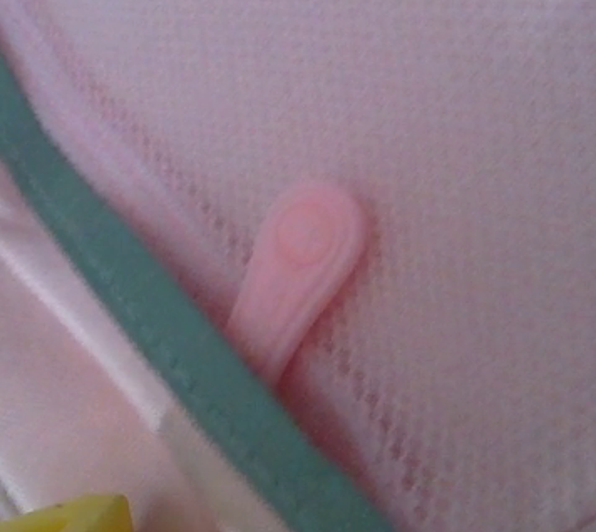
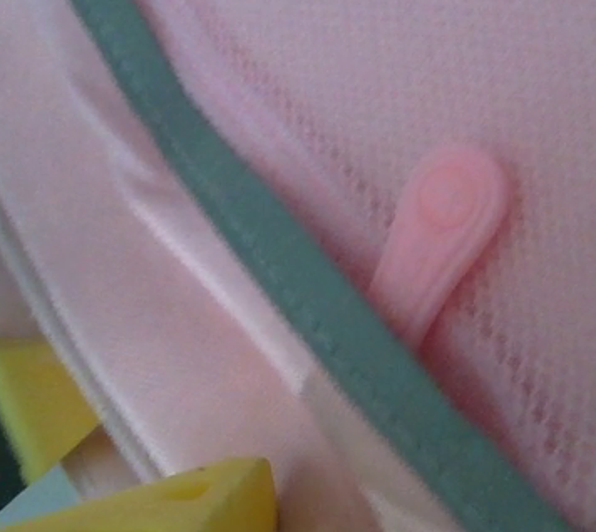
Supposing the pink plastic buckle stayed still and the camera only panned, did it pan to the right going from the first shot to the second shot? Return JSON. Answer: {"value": "no"}
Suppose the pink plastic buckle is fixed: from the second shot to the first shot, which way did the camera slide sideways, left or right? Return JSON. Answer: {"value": "right"}
